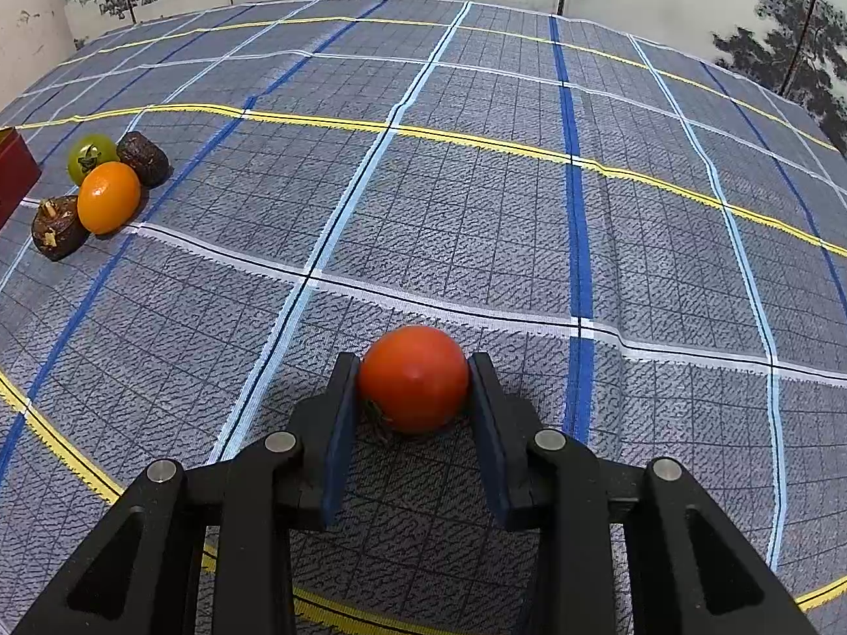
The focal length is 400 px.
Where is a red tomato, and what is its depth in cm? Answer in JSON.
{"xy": [413, 378], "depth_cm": 9.9}
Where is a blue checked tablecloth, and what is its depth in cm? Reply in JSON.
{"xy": [478, 185], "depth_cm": 18.7}
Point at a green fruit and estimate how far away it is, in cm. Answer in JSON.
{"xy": [90, 155], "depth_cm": 17.8}
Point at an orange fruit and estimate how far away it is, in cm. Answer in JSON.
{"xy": [107, 198], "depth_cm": 15.7}
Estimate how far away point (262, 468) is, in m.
0.067
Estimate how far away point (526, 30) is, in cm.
35.5
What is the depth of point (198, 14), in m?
0.488
